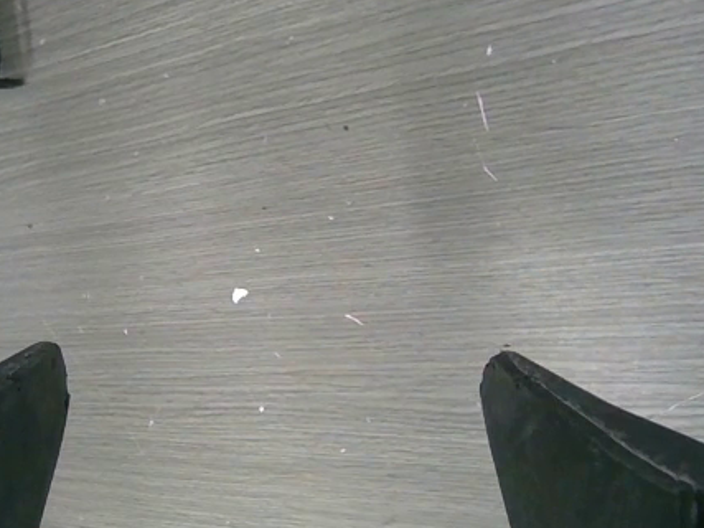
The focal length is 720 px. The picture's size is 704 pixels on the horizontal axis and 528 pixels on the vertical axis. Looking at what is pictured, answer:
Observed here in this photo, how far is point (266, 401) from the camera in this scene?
0.38 meters

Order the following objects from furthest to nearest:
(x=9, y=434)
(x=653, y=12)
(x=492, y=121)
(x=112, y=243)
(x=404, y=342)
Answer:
(x=112, y=243) > (x=404, y=342) > (x=492, y=121) > (x=653, y=12) > (x=9, y=434)

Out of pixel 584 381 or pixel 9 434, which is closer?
pixel 9 434

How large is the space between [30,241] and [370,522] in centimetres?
25.9

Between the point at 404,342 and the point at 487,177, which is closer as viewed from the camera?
the point at 487,177

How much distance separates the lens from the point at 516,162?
0.31m

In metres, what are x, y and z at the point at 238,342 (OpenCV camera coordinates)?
(-0.061, 0.042, 0.378)

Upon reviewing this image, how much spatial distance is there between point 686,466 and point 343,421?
28.5 centimetres

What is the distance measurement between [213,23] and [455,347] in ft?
0.64

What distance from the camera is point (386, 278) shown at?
0.34m

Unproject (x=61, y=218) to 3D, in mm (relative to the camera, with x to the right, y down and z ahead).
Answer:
(-172, -27, 409)

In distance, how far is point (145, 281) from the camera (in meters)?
0.39

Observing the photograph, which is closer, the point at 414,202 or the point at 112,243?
the point at 414,202

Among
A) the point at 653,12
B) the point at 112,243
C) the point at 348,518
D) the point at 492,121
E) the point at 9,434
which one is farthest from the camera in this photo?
the point at 112,243

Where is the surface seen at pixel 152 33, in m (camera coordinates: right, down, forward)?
(-0.104, -0.119, 0.364)

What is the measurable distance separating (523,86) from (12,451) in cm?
25.1

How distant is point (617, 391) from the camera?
312mm

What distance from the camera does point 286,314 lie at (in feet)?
1.20

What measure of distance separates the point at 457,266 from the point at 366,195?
5.3 cm

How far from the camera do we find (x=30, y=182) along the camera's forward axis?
413 millimetres

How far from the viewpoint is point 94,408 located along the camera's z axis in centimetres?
42.7

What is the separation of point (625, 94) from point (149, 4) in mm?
233

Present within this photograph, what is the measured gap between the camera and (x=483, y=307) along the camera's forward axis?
0.33m
